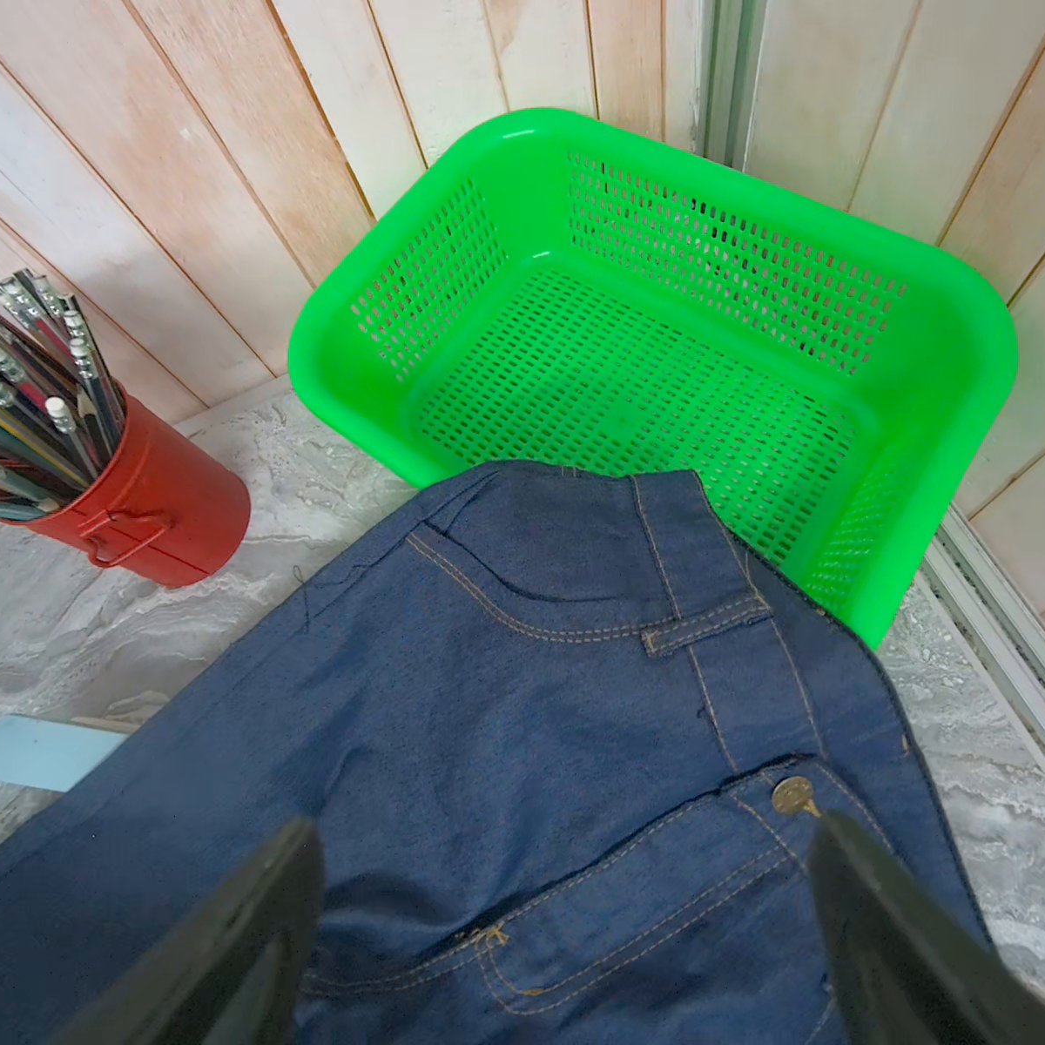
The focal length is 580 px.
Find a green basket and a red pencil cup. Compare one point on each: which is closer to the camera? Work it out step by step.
Green basket: at (971, 363), depth ~ 30.6 cm
Red pencil cup: at (165, 515), depth ~ 37.3 cm
Depths: 30.6 < 37.3
Closer to the camera: green basket
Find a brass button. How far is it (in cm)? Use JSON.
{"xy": [792, 794], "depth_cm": 26.4}
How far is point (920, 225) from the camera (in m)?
0.35
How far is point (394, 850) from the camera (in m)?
0.29
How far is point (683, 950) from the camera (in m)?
0.29
